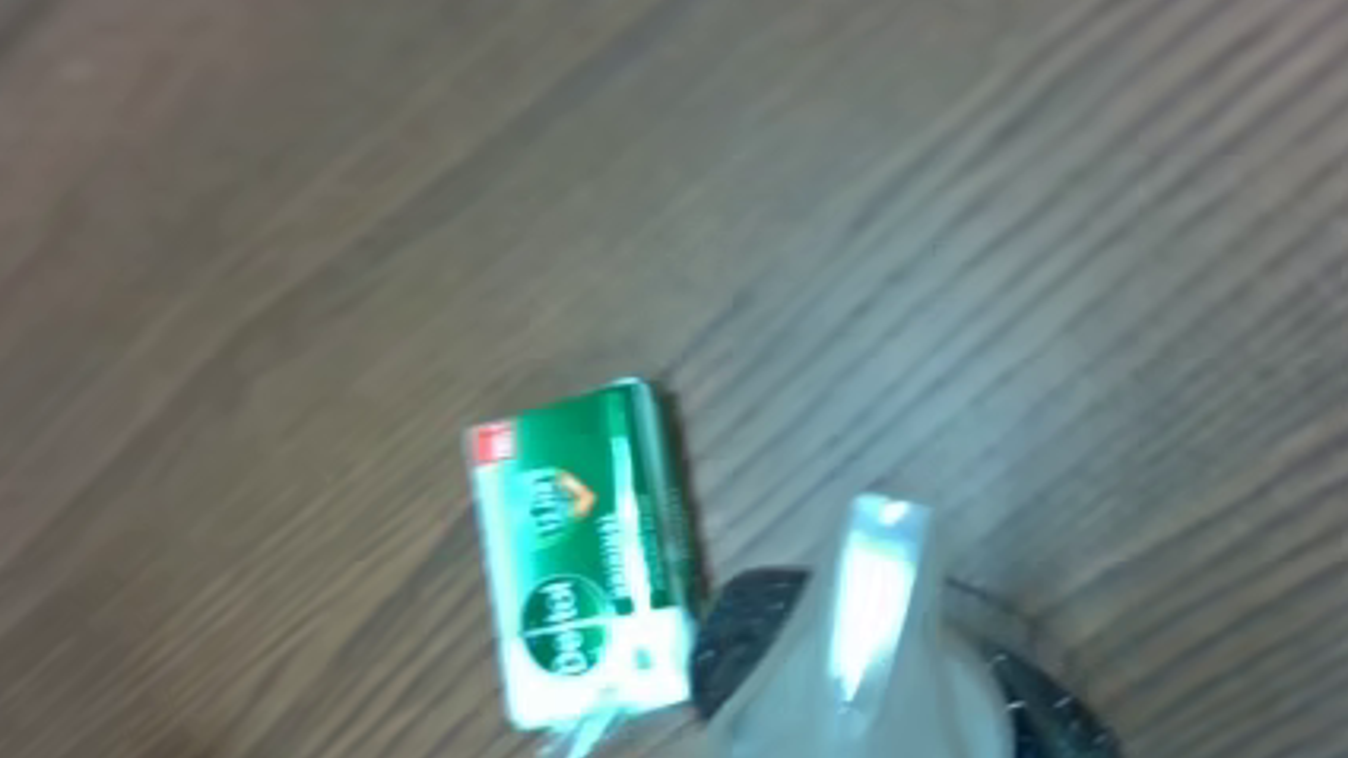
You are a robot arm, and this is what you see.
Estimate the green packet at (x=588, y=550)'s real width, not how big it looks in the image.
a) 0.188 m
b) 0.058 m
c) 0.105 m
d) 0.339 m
b) 0.058 m
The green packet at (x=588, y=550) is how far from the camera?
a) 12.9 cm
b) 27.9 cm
b) 27.9 cm
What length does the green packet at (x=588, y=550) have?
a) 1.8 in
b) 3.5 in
b) 3.5 in
